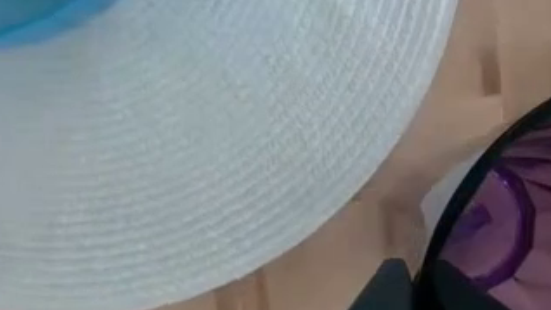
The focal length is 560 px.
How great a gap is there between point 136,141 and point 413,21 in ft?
0.456

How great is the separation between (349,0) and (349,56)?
0.025m

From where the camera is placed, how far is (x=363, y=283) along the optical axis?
0.856 ft

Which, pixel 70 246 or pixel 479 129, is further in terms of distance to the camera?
pixel 70 246

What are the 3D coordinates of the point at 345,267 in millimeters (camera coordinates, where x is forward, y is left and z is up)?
(262, -33, -53)

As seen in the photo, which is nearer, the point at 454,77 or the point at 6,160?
the point at 454,77

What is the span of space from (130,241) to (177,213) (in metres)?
0.025

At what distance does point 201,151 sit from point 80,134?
2.19 inches

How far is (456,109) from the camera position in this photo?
258 mm

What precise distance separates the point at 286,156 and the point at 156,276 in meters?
0.082

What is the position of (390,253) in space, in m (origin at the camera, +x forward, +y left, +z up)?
(0.260, -0.054, -0.046)

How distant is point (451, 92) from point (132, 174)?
0.500 ft

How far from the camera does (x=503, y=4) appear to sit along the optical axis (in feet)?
0.842

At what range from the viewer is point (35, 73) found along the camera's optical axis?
0.281m

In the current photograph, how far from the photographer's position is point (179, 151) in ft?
0.893

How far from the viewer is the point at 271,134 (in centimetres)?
26.7

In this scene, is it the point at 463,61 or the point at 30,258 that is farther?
the point at 30,258

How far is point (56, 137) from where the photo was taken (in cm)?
27.9

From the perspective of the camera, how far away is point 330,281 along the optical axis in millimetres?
263

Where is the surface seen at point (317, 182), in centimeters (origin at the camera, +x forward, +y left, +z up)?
(26.3, -2.0, -1.3)

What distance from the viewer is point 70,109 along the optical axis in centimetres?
27.9
